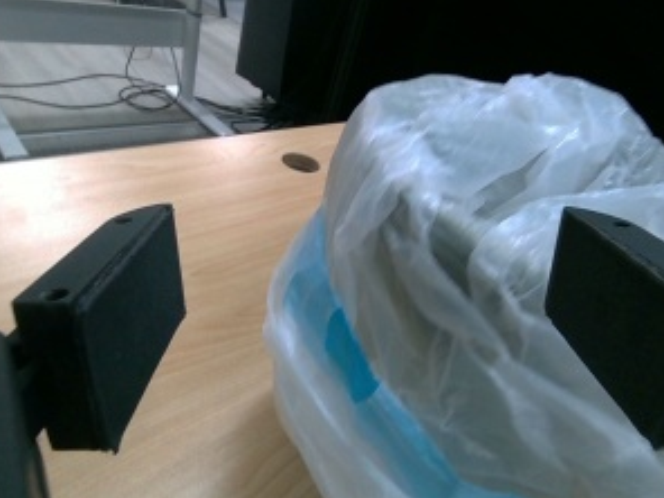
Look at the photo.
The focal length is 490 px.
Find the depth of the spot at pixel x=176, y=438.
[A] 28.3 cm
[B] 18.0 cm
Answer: A
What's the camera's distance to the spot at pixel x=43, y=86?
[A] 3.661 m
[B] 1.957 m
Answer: B
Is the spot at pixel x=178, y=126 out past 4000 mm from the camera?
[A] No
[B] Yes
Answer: A
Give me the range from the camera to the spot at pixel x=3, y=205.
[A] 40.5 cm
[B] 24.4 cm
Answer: A
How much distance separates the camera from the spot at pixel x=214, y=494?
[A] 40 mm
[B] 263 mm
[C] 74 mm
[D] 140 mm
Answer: B
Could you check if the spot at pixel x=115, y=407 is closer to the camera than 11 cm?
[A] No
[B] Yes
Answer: B
